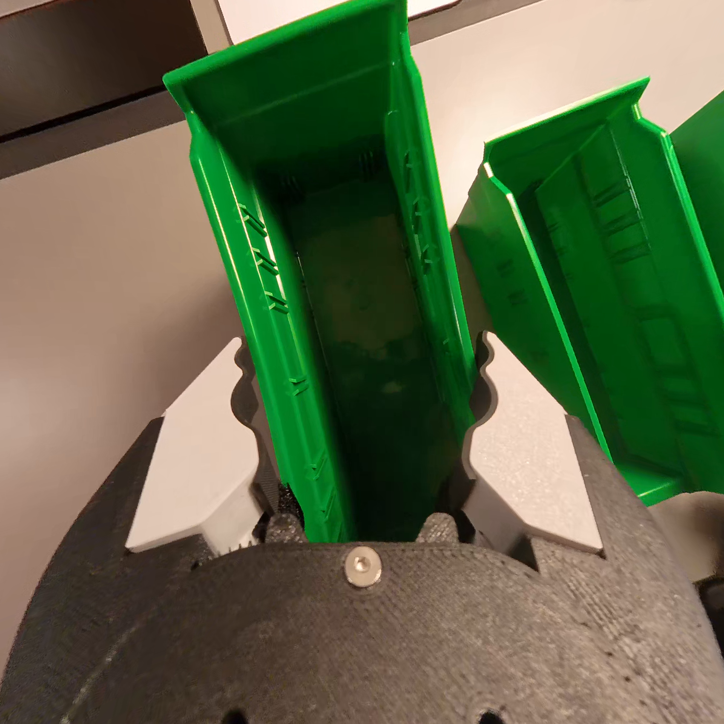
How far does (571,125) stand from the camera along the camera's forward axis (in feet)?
0.64

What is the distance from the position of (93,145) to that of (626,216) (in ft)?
1.46

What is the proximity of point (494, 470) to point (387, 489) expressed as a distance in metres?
0.17

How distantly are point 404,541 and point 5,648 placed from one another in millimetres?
404

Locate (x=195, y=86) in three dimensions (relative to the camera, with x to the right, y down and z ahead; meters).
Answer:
(-0.070, -0.115, 0.127)

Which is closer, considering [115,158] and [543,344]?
[543,344]

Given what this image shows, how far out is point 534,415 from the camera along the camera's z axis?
8.5 cm

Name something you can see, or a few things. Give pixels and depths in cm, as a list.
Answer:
- pale desk (78, 313): 27.8 cm

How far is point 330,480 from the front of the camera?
17.0cm

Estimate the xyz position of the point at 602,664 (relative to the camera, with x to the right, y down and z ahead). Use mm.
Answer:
(32, 40, 41)

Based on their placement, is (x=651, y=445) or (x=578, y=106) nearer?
(x=578, y=106)

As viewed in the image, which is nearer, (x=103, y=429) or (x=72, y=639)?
(x=72, y=639)

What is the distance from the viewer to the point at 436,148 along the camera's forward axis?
0.28m

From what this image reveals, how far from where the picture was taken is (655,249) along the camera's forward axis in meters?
0.21

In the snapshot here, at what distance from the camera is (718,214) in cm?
26.1

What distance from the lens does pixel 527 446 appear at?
7.6 cm

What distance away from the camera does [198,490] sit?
66 mm

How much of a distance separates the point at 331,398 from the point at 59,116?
35.5cm
